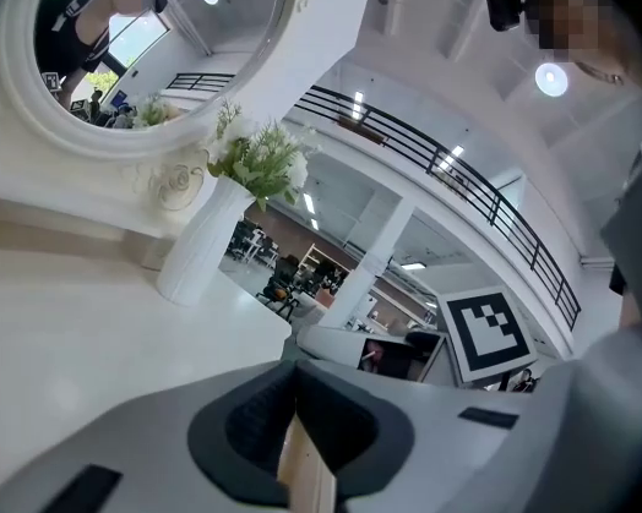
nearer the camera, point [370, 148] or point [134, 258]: Point [134, 258].
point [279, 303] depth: 2.88 m.
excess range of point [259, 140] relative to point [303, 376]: 0.15 m.
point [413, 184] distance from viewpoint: 2.41 m.
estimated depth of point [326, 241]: 4.56 m.
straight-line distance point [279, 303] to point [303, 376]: 2.95 m.
